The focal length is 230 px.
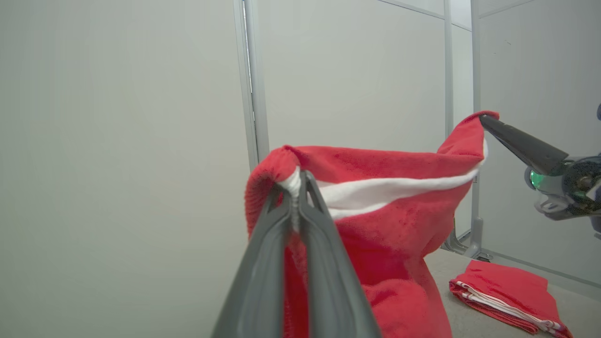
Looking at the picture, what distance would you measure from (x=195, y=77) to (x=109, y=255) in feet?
1.52

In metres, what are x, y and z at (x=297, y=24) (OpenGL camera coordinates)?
(-0.011, 0.383, -0.644)

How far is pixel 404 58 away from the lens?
88.4 centimetres

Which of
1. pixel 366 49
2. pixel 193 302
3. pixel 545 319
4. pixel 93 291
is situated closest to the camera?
pixel 545 319

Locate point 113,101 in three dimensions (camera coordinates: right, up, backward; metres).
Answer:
(-0.397, 0.126, -0.474)

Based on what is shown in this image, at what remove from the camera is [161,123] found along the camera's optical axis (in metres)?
0.52

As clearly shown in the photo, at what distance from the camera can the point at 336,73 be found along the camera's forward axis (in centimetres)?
72.9

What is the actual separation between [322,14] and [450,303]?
31.89 inches

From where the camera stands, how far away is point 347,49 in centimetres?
74.4

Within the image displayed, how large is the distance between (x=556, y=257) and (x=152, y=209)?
129.9cm

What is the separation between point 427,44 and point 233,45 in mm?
804

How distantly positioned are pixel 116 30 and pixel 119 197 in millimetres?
358

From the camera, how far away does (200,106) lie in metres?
0.55

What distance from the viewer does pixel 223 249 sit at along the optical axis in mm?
655

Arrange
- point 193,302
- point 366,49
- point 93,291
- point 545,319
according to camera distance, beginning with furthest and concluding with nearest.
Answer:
point 366,49, point 193,302, point 93,291, point 545,319

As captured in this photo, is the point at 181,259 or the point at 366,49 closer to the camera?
the point at 181,259

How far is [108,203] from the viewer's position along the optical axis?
19.72 inches

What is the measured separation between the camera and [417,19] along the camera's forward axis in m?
0.90

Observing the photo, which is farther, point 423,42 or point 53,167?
point 423,42

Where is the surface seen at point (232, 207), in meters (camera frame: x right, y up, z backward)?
(-0.194, -0.130, -0.648)

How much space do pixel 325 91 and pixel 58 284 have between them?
0.82 metres

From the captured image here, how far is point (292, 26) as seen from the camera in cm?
63.7
